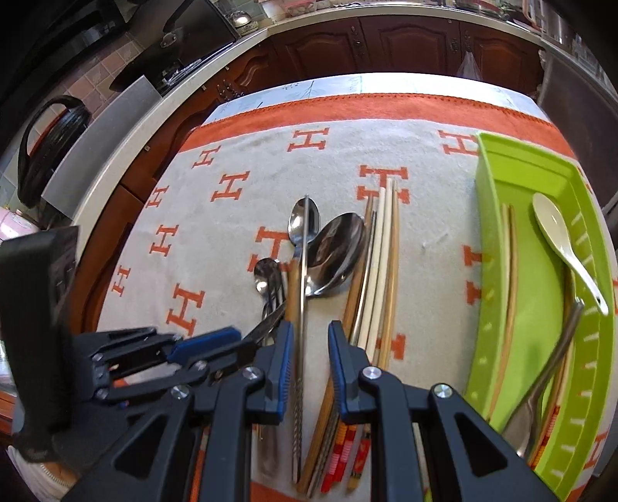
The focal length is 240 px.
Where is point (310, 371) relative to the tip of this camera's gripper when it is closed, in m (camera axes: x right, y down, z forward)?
(-0.001, 0.035, 0.022)

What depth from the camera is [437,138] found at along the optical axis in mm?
199

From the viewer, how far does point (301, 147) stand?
0.821ft

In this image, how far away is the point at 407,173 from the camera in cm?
19.2

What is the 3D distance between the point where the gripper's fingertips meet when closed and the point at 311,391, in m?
0.051

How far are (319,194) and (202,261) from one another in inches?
5.26

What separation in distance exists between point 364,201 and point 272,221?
8.6 centimetres

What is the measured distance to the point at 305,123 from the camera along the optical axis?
0.272 metres

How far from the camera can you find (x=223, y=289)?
20.2 cm

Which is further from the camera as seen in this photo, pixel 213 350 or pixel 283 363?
pixel 213 350

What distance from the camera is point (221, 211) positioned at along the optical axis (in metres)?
0.247

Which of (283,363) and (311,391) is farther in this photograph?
(311,391)

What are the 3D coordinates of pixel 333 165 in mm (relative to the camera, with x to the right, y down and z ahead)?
(24, -102, 222)

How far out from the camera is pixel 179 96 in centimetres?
37.0

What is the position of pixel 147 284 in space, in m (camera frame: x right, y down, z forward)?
(-0.201, 0.022, 0.244)

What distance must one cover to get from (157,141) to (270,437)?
1.779 feet

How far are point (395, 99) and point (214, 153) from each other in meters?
0.277

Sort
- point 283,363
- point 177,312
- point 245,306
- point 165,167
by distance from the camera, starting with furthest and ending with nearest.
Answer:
1. point 165,167
2. point 177,312
3. point 245,306
4. point 283,363

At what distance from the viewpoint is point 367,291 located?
15.8 cm

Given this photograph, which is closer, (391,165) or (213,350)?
(213,350)

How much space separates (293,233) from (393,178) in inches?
4.05

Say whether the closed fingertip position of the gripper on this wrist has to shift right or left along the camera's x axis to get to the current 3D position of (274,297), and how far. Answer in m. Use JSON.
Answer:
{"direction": "left", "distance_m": 0.027}

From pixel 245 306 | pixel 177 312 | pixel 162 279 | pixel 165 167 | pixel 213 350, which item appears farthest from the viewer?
pixel 165 167

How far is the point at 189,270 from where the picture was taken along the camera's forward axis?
226 mm

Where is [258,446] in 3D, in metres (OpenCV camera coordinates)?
(-0.038, 0.133, 0.135)

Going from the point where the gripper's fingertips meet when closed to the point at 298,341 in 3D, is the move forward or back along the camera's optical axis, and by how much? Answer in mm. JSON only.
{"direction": "forward", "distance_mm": 28}

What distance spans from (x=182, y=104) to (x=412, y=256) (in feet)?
1.890
